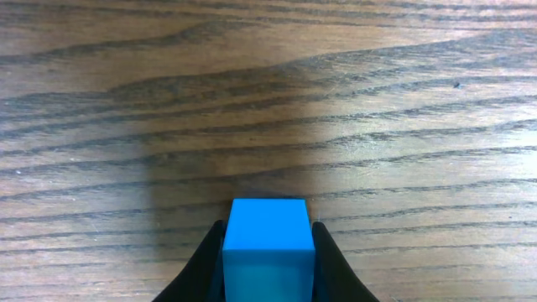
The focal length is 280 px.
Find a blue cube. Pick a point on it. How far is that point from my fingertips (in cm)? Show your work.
Where the fingertips would meet: pixel (268, 238), depth ≈ 9.9 cm
Blue cube: pixel (269, 248), depth ≈ 7.8 cm
Forward = object depth - fingertip depth = 7.8 - 9.9 = -2.1 cm
Right of the fingertips ≈ 0.0 cm
Down from the fingertips ≈ -0.4 cm
Straight-line distance = √(forward² + right² + down²) = √((-2.1)² + 0.0² + (-0.4)²) = 2.1 cm
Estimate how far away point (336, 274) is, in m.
0.069
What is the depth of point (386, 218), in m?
0.100
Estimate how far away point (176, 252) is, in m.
0.104
